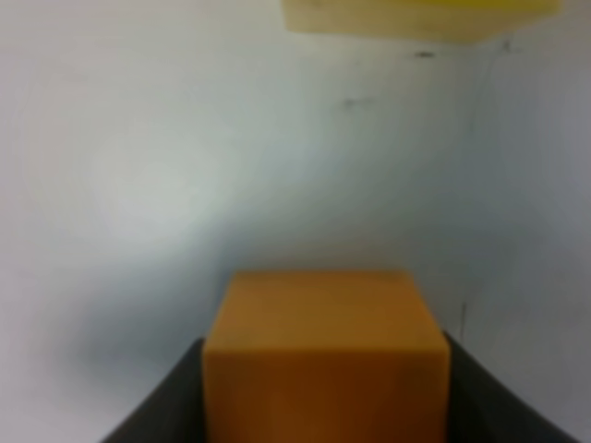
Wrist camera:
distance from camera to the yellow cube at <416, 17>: 5 in
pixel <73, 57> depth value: 5 in
